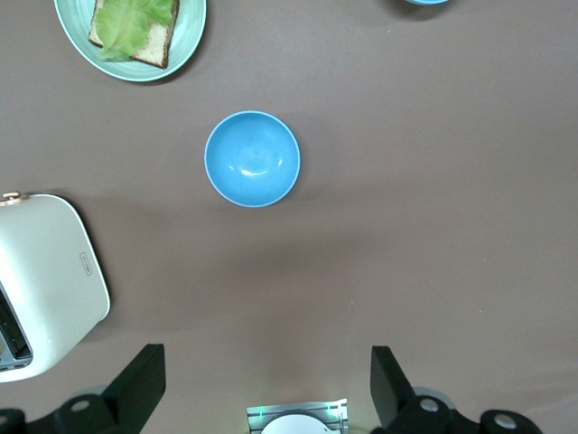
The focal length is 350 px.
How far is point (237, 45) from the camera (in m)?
0.493
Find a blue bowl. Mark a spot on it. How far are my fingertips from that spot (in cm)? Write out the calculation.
Where the fingertips would meet: at (269, 353), depth ~ 16.4 cm
Blue bowl: at (251, 151), depth ~ 52.2 cm
Ahead = object depth - fingertip depth = 52.2 - 16.4 = 35.8 cm
Right of the fingertips ~ -5.0 cm
Down from the fingertips ~ -16.6 cm
Total distance = sqrt(ahead**2 + right**2 + down**2) = sqrt(35.8**2 + (-5.0)**2 + (-16.6)**2) = 39.8 cm
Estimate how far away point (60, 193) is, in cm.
55.3
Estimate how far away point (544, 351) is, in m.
0.643
